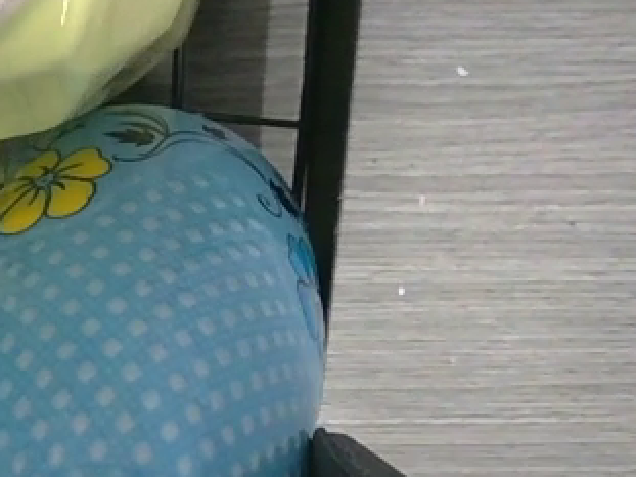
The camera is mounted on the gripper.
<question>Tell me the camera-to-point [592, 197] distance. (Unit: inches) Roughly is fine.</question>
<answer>11 inches or so.</answer>
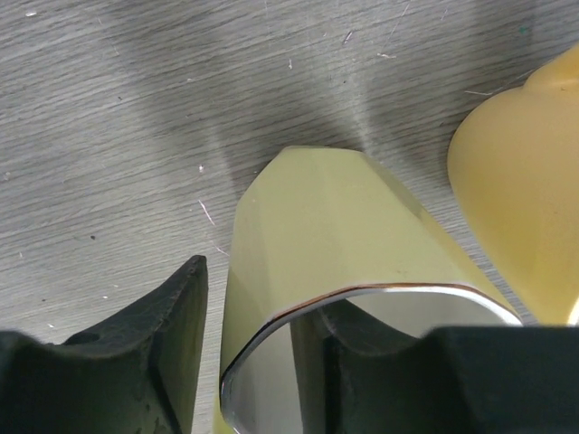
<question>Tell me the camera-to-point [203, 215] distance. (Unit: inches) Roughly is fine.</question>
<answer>8 inches or so.</answer>
